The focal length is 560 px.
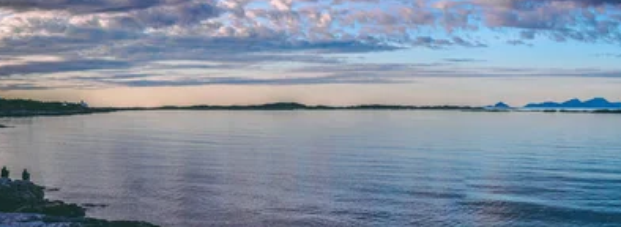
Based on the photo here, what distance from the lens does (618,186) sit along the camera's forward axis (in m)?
33.3

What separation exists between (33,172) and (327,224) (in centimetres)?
3054

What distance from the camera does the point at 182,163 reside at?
170ft

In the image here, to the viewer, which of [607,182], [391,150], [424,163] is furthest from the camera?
[391,150]

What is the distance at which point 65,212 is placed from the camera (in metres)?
26.0

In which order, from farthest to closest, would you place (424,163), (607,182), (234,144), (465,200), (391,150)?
(234,144)
(391,150)
(424,163)
(607,182)
(465,200)

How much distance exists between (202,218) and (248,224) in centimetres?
284

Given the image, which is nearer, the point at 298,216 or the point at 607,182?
the point at 298,216

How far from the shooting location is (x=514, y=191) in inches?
1283

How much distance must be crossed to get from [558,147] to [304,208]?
46759 millimetres

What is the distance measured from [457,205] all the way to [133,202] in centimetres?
1766

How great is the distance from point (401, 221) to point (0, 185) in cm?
1947

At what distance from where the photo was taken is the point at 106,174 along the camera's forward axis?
144 ft

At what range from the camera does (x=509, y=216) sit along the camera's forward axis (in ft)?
83.9

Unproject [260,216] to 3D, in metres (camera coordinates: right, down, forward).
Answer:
(-2.38, 5.04, 27.25)

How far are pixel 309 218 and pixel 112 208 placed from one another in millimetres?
10707

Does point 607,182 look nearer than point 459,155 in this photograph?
Yes

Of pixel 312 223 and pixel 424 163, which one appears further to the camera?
pixel 424 163

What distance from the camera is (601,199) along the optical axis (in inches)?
1146

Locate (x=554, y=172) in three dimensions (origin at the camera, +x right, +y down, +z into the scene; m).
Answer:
(18.62, 4.52, 40.98)

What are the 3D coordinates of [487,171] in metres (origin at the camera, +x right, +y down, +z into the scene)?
(14.05, 4.56, 42.90)

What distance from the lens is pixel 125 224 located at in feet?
69.0

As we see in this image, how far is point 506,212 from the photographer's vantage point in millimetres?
26622
